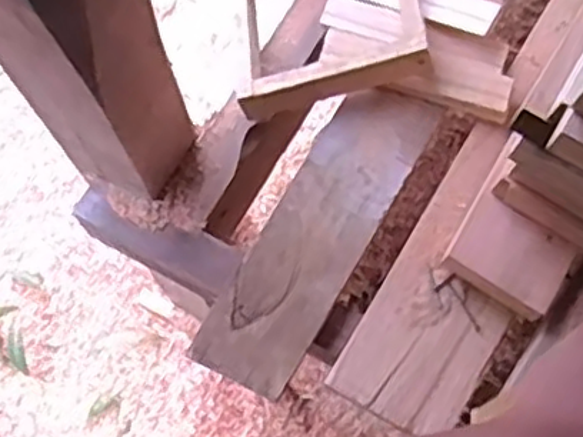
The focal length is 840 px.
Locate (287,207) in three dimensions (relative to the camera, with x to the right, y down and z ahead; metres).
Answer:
(-0.003, -0.008, 0.635)

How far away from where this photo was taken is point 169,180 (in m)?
0.66

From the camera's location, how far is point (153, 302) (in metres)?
1.33

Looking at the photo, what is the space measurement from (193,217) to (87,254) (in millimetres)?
823

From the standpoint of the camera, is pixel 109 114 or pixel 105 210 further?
pixel 105 210

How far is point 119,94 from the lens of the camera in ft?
1.66

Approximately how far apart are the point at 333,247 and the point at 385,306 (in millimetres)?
58

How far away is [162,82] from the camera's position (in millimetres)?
570

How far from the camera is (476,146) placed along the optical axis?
64.2cm

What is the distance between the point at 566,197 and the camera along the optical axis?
0.54m

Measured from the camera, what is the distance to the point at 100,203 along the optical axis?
654mm

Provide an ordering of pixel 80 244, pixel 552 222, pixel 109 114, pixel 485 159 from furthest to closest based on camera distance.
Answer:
pixel 80 244
pixel 485 159
pixel 552 222
pixel 109 114

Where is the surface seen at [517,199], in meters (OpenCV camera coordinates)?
(0.157, -0.013, 0.574)

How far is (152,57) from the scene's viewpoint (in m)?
0.53

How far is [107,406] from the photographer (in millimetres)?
1408

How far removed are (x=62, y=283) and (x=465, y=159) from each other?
3.243ft

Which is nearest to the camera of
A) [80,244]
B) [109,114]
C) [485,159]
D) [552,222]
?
[109,114]

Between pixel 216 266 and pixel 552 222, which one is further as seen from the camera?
pixel 216 266

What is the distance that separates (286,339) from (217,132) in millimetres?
175

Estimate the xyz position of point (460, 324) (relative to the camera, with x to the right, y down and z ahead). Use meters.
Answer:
(0.123, 0.077, 0.606)

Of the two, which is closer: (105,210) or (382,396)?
(382,396)

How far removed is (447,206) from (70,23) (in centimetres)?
32.6

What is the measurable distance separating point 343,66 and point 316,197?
3.95 inches
